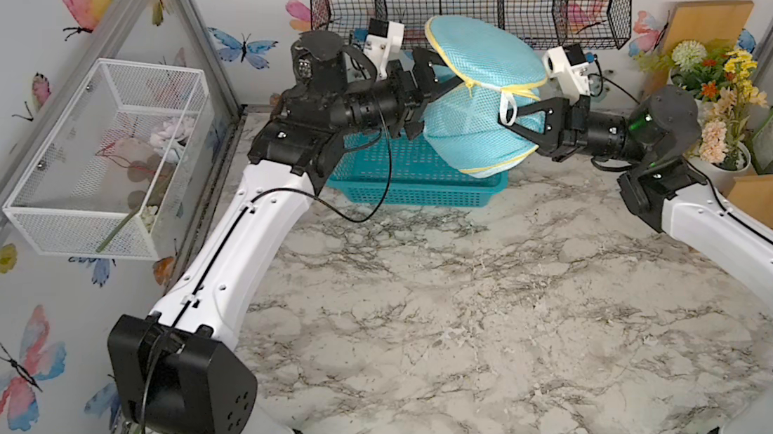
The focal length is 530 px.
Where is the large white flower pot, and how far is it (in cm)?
(705, 63), 99.8 cm
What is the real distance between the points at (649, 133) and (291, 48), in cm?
40.4
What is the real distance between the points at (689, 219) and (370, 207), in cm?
64.5
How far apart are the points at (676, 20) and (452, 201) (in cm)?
55.5
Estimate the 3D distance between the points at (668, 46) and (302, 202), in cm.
81.3
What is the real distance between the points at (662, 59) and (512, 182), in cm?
38.4
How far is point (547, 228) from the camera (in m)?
1.033
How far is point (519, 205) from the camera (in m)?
1.071
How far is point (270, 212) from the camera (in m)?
0.502
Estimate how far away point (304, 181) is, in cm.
53.2
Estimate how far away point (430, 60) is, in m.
0.625
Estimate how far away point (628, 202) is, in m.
0.646
